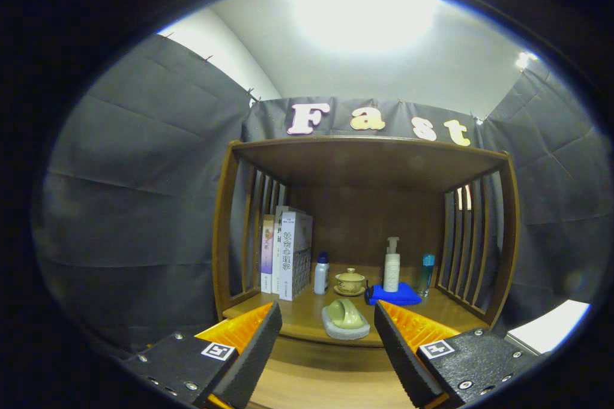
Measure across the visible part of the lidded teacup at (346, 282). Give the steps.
Actual span ≈ 8.6 cm
Opposite edges: (335, 282), (367, 282)
Span in pixels = 367 - 335 = 32 px
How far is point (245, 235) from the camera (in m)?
0.408
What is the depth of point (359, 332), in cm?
26.6
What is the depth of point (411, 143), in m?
0.274
